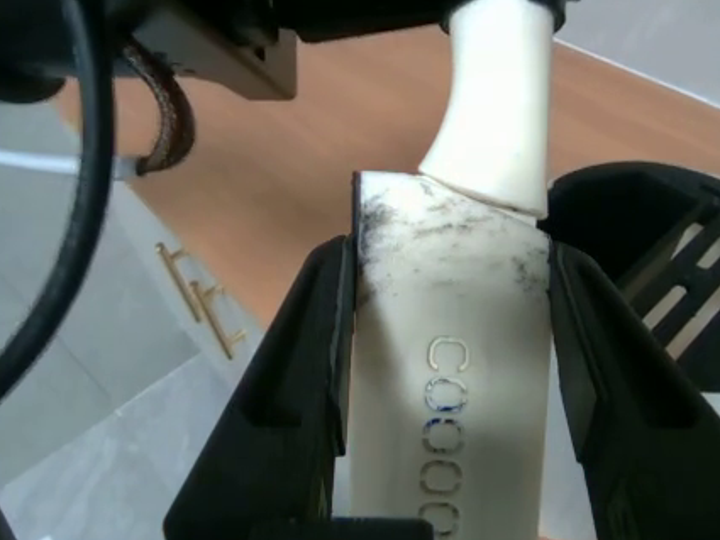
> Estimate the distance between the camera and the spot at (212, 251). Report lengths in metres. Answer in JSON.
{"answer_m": 0.577}
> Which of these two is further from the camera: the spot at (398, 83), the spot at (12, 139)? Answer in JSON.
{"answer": "spot at (12, 139)"}
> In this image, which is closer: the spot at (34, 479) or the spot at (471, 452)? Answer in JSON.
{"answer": "spot at (471, 452)"}
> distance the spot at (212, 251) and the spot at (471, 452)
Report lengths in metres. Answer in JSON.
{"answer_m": 0.491}
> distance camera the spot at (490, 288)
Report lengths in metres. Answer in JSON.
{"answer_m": 0.123}
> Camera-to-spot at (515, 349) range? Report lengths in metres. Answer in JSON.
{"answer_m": 0.123}
